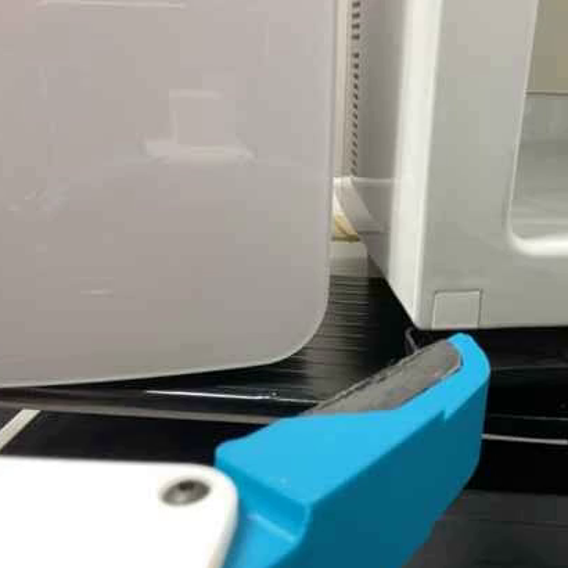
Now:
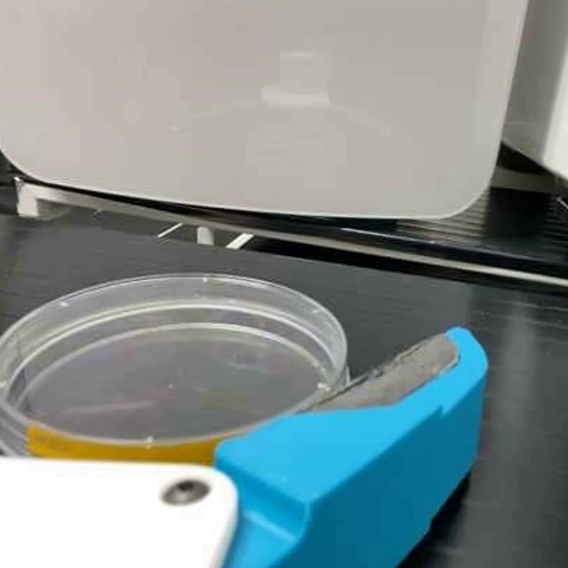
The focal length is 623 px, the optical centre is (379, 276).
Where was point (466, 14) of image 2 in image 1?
[252, 131]
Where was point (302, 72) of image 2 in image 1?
[51, 216]
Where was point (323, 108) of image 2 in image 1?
[88, 257]
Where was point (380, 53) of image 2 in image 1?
[150, 185]
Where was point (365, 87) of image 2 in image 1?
[139, 228]
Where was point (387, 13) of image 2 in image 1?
[149, 136]
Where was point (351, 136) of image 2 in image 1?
[132, 287]
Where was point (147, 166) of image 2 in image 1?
out of view
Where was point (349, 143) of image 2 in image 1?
[132, 295]
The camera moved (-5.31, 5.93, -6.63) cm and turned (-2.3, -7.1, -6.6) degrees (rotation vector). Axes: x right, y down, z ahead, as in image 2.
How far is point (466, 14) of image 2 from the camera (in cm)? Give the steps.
In image 1: (252, 131)
Lens distortion: small
Corrected for the turn = (252, 131) rotated by (2.3, 7.1, 6.6) degrees = (348, 98)
Parallax in x = 348 - 466 = -118 px
Pixels from centre = 348 - 379 = -31 px
Depth = (focal length × move right - pixels from centre × move ahead) / parallax = (623 × (-5.31) - (-31) × (-6.63)) / (-118) = (-3308.13 - 205.53) / (-118) = -3513.66 / (-118) = 29.8 cm
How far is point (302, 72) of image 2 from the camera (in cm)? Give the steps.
In image 1: (51, 216)
Lens distortion: small
Corrected for the turn = (51, 216) rotated by (2.3, 7.1, 6.6) degrees = (152, 163)
Parallax in x = 152 - 302 = -150 px
Pixels from centre = 152 - 379 = -227 px
Depth = (focal length × move right - pixels from centre × move ahead) / parallax = (623 × (-5.31) - (-227) × (-6.63)) / (-150) = (-3308.13 - 1505.01) / (-150) = -4813.14 / (-150) = 32.1 cm
